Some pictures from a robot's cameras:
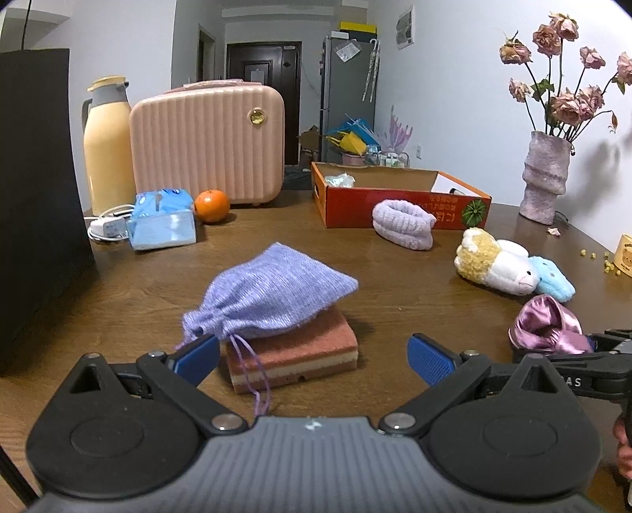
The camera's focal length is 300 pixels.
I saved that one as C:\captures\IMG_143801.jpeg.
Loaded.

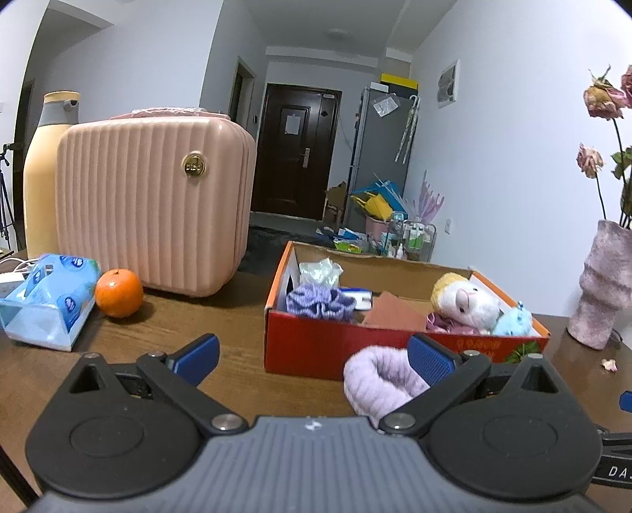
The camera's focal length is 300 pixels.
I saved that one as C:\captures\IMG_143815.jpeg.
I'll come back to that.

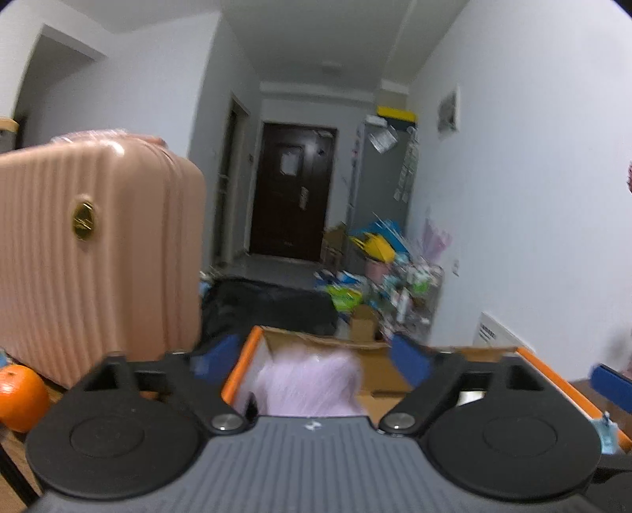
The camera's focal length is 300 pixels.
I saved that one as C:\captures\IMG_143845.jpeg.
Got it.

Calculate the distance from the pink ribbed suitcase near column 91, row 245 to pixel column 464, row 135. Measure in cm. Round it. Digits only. 191
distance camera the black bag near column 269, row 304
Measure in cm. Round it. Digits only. 101
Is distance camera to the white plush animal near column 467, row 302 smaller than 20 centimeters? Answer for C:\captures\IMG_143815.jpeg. no
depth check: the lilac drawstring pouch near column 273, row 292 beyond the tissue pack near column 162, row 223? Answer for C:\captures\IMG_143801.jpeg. no
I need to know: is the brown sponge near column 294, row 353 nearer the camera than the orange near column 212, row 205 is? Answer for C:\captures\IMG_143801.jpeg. yes
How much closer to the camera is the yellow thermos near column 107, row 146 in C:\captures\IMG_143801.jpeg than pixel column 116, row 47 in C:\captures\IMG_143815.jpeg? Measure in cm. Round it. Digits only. 141
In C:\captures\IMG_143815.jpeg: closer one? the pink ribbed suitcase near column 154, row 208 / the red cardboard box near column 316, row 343 red cardboard box
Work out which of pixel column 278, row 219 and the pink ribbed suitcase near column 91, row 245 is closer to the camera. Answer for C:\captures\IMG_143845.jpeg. pink ribbed suitcase near column 91, row 245
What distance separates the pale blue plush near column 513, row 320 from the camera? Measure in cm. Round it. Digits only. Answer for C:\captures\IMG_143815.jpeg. 27
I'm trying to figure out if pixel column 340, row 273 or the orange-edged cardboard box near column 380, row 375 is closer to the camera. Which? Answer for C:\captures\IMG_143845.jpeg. orange-edged cardboard box near column 380, row 375
